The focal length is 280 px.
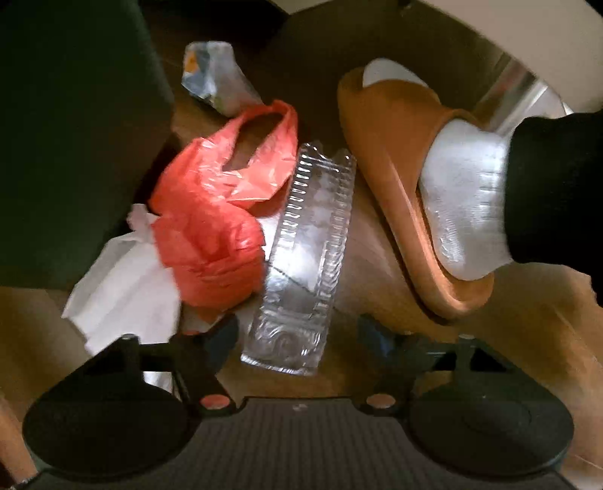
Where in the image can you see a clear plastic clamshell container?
(309, 260)

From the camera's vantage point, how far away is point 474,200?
0.160 m

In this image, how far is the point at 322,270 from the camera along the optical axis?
8.52 inches

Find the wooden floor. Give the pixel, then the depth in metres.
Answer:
[520, 332], 0.222 metres

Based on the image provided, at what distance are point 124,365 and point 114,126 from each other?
15.1 cm

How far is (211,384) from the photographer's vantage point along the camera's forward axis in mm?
68

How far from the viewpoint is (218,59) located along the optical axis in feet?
0.686

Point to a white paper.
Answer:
(124, 287)

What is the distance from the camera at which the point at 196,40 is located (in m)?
0.313

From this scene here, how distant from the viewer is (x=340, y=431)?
0.164 ft

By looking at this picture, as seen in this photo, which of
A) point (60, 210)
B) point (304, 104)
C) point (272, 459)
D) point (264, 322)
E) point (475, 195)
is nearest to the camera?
point (272, 459)

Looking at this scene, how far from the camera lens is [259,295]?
20.8 cm

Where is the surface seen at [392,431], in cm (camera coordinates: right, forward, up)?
(2.0, 4.8, -3.8)

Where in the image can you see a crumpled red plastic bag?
(215,222)

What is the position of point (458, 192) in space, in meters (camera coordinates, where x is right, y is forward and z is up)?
(0.110, 0.170, 0.040)

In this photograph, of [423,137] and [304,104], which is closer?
[423,137]

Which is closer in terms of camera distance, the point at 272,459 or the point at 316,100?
the point at 272,459

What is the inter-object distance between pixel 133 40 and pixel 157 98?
0.194 ft

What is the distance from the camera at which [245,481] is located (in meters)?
0.036

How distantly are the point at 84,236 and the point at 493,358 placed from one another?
0.786ft

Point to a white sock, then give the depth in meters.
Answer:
[464, 211], 0.170 meters

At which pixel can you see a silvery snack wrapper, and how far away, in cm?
[215, 79], 22.3 cm

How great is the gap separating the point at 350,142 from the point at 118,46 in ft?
0.684
